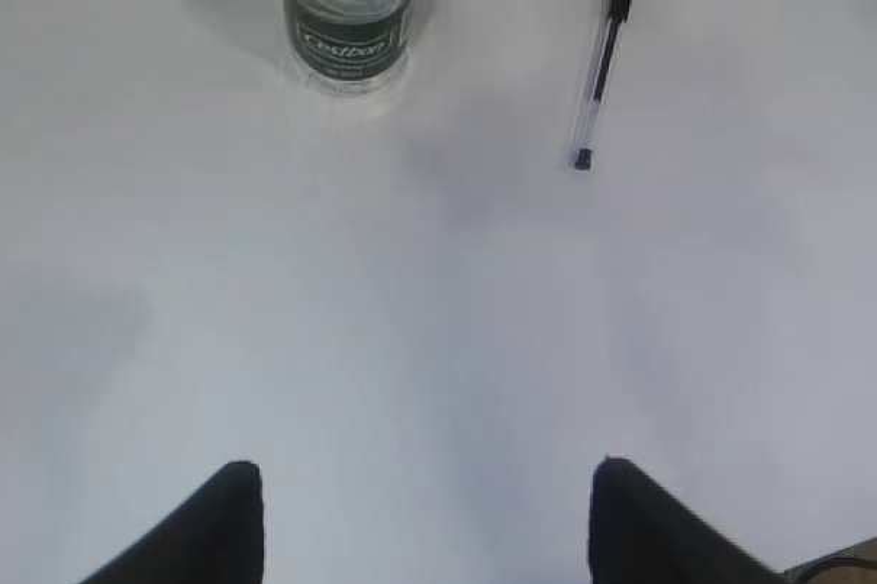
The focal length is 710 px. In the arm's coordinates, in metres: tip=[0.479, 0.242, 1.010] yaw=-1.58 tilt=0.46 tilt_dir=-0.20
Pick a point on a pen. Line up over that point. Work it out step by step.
Pen: pixel (608, 36)
Going straight down, the gripper lands at: (375, 428)
Gap right in the image ≈ 0.122 m
Gap up in the image ≈ 0.207 m
Image right, in the arm's axes = (cos(yaw), sin(yaw)) = (cos(-1.58), sin(-1.58)) = (-0.009, -1.000)
Image up, in the arm's axes = (-sin(yaw), cos(yaw)) = (1.000, -0.009)
Move = gap right × image right + gap up × image up = 0.122 × (-0.009, -1.000) + 0.207 × (1.000, -0.009) = (0.206, -0.124) m
Goal = tip + move = (0.479, 0.242) + (0.206, -0.124) = (0.685, 0.118) m
Length of the move = √(0.206² + (-0.124)²) = 0.240 m
Lined up before moving (within 0.02 m)? 0.240 ≥ 0.02, so no
